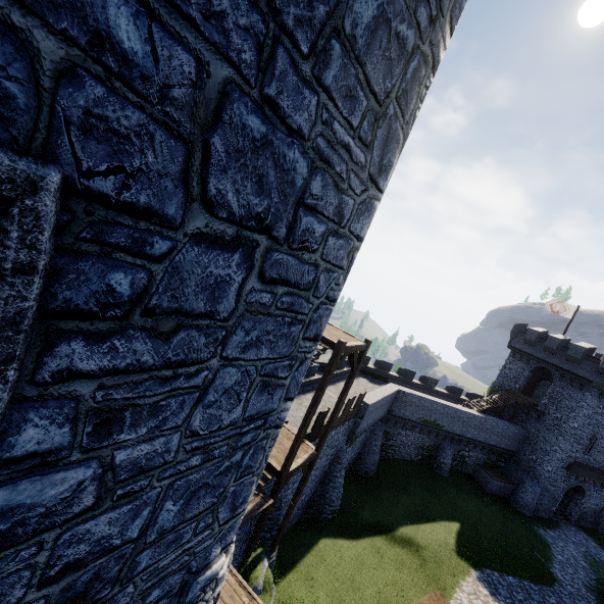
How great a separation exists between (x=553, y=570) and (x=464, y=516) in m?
6.34

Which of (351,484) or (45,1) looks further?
(351,484)

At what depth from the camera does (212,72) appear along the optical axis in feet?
6.13

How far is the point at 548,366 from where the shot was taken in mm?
35454

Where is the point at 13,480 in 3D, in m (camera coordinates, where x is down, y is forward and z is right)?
(1.06, 1.87, -1.71)

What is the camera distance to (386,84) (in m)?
3.30

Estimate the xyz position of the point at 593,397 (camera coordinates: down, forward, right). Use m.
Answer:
(8.96, 31.16, 27.20)

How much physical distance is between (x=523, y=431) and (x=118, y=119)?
43.3m

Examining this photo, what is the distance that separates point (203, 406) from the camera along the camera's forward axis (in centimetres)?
304

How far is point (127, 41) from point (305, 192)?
171 centimetres

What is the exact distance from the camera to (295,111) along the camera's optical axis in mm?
2486

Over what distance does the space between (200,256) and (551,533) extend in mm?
42499

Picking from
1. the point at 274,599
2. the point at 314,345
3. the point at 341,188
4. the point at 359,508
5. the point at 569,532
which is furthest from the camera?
the point at 569,532

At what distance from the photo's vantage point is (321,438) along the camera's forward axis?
50.6 ft

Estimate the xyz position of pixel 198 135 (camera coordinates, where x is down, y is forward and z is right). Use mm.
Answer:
(-993, 1948, -622)

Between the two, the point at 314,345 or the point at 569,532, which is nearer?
the point at 314,345

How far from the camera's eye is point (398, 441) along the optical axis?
1276 inches

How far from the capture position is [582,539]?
104 feet

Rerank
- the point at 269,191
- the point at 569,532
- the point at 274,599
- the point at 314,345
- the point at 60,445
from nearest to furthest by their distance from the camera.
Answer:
the point at 60,445 < the point at 269,191 < the point at 314,345 < the point at 274,599 < the point at 569,532

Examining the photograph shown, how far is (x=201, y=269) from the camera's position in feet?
7.78

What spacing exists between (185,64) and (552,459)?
42.7 meters

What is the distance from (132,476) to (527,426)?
141ft
